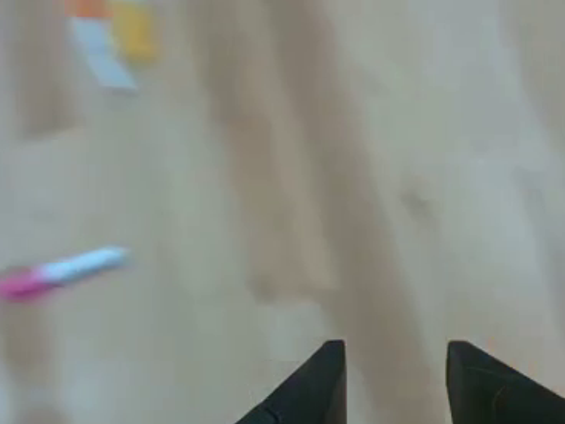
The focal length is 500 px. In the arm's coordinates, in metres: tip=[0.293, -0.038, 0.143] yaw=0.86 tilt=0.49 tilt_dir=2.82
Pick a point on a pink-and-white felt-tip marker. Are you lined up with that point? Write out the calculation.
Pink-and-white felt-tip marker: pixel (28, 283)
Going straight down, the gripper lands at: (428, 332)
Error right in the picture ~ -0.249 m
Error up in the picture ~ 0.030 m
Picture right, in the arm's axes = (cos(yaw), sin(yaw)) = (cos(0.86), sin(0.86)) = (0.652, 0.758)
Picture up, in the arm's axes = (-sin(yaw), cos(yaw)) = (-0.758, 0.652)
Move = error right * picture right + error up * picture up = -0.249 * (0.652, 0.758) + 0.030 * (-0.758, 0.652) = (-0.185, -0.169) m
Goal = tip + move = (0.293, -0.038) + (-0.185, -0.169) = (0.108, -0.207) m
Distance to move = sqrt((-0.185)**2 + (-0.169)**2) = 0.251 m
Lined up (within 0.02 m)? 0.251 >= 0.02, so no
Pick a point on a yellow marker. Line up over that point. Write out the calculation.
Yellow marker: pixel (134, 33)
Going straight down, the gripper lands at: (428, 332)
Error right in the picture ~ -0.176 m
Error up in the picture ~ 0.183 m
Picture right, in the arm's axes = (cos(yaw), sin(yaw)) = (cos(0.86), sin(0.86)) = (0.652, 0.758)
Picture up, in the arm's axes = (-sin(yaw), cos(yaw)) = (-0.758, 0.652)
Move = error right * picture right + error up * picture up = -0.176 * (0.652, 0.758) + 0.183 * (-0.758, 0.652) = (-0.253, -0.014) m
Goal = tip + move = (0.293, -0.038) + (-0.253, -0.014) = (0.040, -0.052) m
Distance to move = sqrt((-0.253)**2 + (-0.014)**2) = 0.253 m
Lined up to begin with (within 0.02 m)? 0.253 >= 0.02, so no
